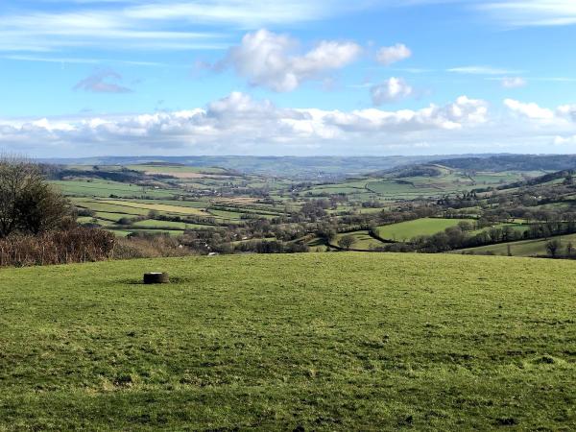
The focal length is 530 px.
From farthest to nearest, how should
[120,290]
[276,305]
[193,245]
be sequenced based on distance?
[193,245]
[120,290]
[276,305]

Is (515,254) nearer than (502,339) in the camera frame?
No

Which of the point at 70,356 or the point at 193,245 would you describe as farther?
the point at 193,245

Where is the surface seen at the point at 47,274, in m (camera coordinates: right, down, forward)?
(-13.83, 3.34, 30.59)

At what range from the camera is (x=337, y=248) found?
7088cm

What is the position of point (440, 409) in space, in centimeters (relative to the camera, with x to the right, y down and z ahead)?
(333, 424, 1166)

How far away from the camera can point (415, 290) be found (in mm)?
24484

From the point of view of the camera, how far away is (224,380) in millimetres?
13852

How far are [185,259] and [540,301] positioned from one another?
23.9m

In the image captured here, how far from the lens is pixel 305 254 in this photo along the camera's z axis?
129ft

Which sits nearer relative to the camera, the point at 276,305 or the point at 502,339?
the point at 502,339

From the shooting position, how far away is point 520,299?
22500mm

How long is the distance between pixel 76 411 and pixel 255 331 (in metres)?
6.90

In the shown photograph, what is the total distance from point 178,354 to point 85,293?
35.8 ft

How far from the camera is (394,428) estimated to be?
10.8 m

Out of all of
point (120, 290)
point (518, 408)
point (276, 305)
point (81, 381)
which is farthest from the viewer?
point (120, 290)

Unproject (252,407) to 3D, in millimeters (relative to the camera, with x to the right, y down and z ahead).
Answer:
(-812, 4317, 11992)

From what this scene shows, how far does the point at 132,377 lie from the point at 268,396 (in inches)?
154

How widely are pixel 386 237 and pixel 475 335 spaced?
62202 mm

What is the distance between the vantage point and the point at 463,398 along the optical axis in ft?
39.9

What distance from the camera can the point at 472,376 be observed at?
1363 centimetres

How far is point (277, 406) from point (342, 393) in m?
1.70

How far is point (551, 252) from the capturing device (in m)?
60.2
